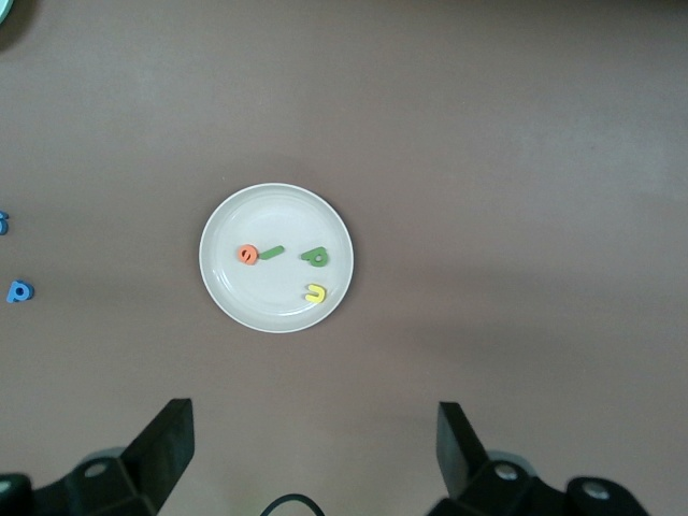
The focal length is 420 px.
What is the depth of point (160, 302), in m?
0.575
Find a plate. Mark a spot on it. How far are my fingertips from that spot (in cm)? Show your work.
Where the fingertips would meet: at (319, 411), depth: about 16.4 cm
Plate: at (302, 252), depth: about 55.5 cm
Ahead = object depth - fingertip depth = 55.5 - 16.4 = 39.1 cm
Right of the fingertips: about -4.8 cm
Down from the fingertips: about -7.0 cm
Distance = sqrt(ahead^2 + right^2 + down^2) = sqrt(39.1^2 + (-4.8)^2 + (-7.0)^2) = 40.0 cm
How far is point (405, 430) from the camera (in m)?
0.616
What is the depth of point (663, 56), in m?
0.512
